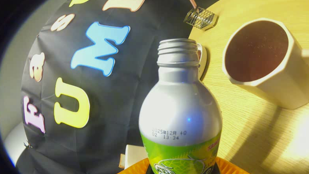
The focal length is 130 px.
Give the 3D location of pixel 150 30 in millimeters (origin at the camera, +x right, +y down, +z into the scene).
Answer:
(-40, -378, 697)

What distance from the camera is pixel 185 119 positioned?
0.07 m

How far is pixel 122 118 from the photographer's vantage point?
2.295ft

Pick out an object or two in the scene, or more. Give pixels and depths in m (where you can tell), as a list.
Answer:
- melon soda bottle (180, 126): 0.070 m
- small wire rack (201, 16)
- coaster (204, 61): 0.372 m
- round wooden table (282, 134): 0.093 m
- cream mug (269, 64): 0.116 m

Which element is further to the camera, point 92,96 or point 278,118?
point 92,96

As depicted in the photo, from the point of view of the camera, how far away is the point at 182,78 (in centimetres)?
8.0

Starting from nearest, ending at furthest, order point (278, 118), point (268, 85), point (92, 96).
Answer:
point (268, 85) → point (278, 118) → point (92, 96)

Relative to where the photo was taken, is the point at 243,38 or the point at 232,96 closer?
the point at 243,38

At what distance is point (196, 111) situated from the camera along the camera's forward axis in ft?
0.23

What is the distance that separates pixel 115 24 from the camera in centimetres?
67.6

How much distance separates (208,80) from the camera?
0.33 metres

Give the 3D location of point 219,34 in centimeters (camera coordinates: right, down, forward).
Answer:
(20.2, -21.7, 36.6)

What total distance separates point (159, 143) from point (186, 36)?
774 mm

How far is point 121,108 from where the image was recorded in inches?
27.45

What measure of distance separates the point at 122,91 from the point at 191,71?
649 millimetres

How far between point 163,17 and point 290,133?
33.15 inches

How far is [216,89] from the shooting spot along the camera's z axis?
11.11 inches

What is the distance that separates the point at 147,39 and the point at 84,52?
386 mm
